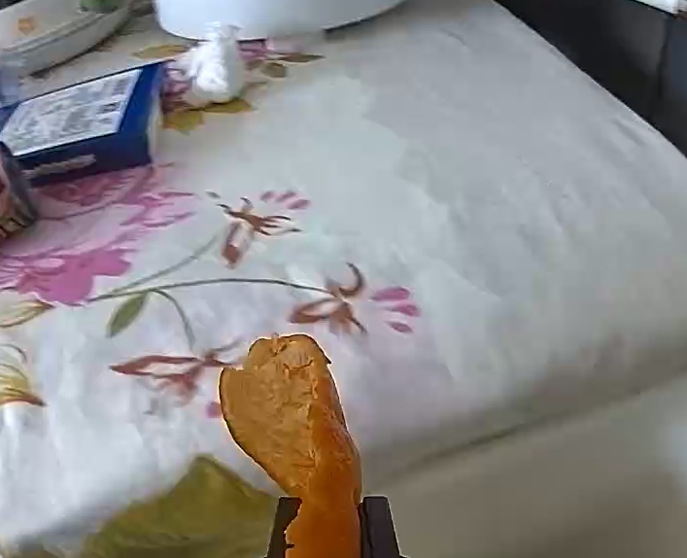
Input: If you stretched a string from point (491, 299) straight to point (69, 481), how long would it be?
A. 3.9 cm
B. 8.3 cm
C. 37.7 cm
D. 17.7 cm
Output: D.
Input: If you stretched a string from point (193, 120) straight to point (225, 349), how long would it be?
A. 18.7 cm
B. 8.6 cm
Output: A.
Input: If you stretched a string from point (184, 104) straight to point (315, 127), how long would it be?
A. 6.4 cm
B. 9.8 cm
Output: B.
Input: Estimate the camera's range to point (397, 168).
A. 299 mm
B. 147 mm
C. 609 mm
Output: A.
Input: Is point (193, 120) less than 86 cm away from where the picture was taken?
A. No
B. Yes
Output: B.
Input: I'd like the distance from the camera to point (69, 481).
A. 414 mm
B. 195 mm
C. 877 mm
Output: B.
